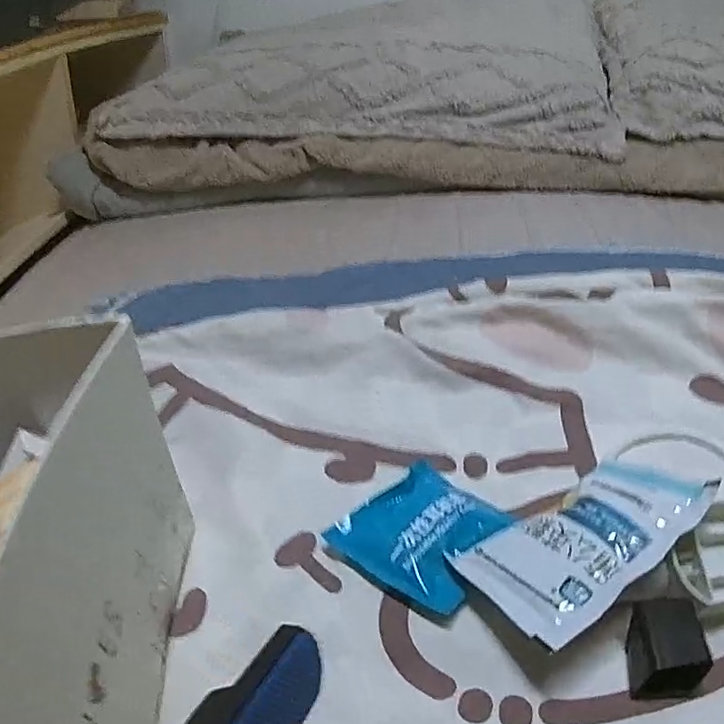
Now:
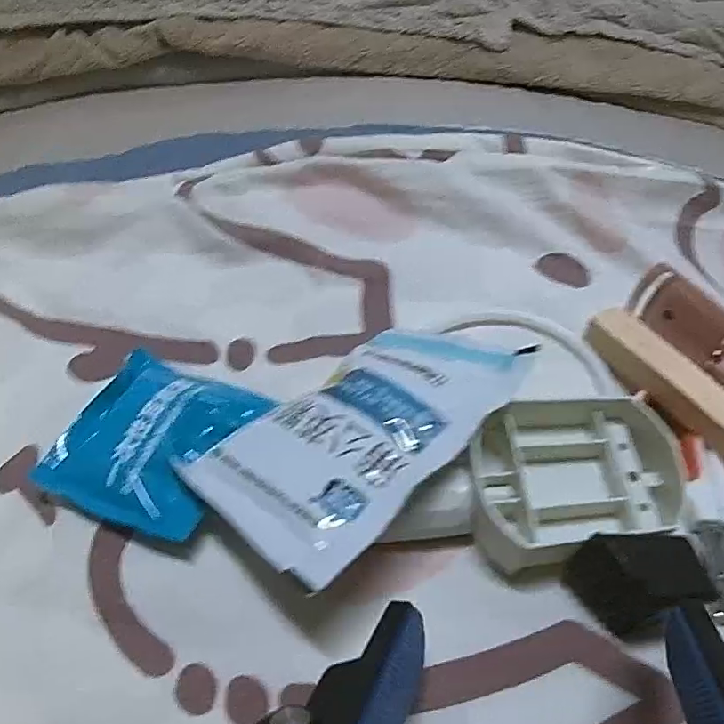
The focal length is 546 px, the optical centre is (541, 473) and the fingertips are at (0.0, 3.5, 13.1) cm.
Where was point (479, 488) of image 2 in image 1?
[674, 565]
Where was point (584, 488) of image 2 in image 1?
out of view
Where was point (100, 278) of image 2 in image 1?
[336, 396]
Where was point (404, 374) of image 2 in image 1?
[620, 500]
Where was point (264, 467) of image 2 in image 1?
[517, 565]
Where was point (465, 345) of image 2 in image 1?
[662, 476]
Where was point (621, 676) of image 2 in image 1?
out of view
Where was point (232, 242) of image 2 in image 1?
[447, 371]
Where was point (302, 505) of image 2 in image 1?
[546, 593]
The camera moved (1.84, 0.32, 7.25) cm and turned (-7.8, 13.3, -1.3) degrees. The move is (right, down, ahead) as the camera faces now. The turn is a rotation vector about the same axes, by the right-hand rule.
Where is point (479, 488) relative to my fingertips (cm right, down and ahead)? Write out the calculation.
Same point in image 1: (674, 565)
Lens distortion: too large to triangulate
Depth ~ 14.0 cm
Right of the camera = (x - centre x) * depth / focal length = (479 - 541) * 14.0 / 546 = -1.6 cm
Down from the camera = (y - centre y) * depth / focal length = (488 - 473) * 14.0 / 546 = 0.4 cm
Offset = (right, down, depth) - fingertips = (-1.6, 0.4, 14.0) - (0.0, 3.5, 13.1) = (-1.6, -3.1, 0.9) cm
Would the fingertips close on that exact spot? no
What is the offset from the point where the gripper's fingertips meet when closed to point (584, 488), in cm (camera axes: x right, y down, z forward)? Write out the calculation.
Same point in image 1: out of view, so can't triangulate
Depth ~ 15.8 cm
Right of the camera = (x - centre x) * depth / focal length = (584 - 541) * 15.8 / 546 = 1.2 cm
Down from the camera = (y - centre y) * depth / focal length = (488 - 473) * 15.8 / 546 = 0.4 cm
Offset = (right, down, depth) - fingertips = (1.2, 0.4, 15.8) - (0.0, 3.5, 13.1) = (1.2, -3.1, 2.7) cm
Would the fingertips close on that exact spot? no
